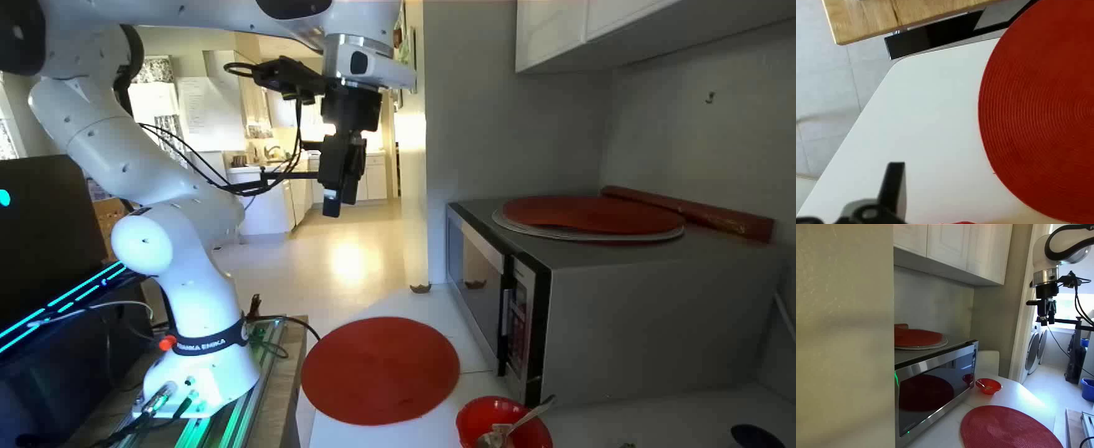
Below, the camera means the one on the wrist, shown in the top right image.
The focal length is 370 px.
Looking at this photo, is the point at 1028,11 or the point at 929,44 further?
the point at 929,44

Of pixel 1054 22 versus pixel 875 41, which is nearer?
pixel 1054 22

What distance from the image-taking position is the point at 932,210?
1.960ft

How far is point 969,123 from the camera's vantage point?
0.58 m

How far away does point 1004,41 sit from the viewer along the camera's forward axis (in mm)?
564

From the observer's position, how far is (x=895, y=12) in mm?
556

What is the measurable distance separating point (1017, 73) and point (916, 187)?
0.24 m

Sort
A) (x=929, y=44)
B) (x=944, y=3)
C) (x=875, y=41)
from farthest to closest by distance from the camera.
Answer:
(x=875, y=41)
(x=929, y=44)
(x=944, y=3)

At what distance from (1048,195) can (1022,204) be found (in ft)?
0.14

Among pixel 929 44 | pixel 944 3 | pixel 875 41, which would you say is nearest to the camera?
pixel 944 3

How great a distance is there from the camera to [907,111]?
58.3 centimetres

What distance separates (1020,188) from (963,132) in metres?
0.13

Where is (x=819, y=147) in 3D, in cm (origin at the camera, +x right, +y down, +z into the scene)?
(-47.7, 13.6, 140.2)

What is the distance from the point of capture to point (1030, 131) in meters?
0.58

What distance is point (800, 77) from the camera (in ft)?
4.51

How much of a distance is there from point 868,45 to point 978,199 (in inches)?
35.76

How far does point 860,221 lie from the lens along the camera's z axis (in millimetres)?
110

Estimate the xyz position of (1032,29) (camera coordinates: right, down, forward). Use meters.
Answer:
(0.128, -0.122, 0.561)

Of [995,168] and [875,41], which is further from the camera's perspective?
[875,41]

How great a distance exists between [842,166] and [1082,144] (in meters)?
0.38

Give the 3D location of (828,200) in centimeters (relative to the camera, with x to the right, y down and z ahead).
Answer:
(-19.0, 14.5, 59.9)

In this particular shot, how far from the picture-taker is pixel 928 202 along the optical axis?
0.60m

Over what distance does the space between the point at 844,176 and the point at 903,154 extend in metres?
0.10
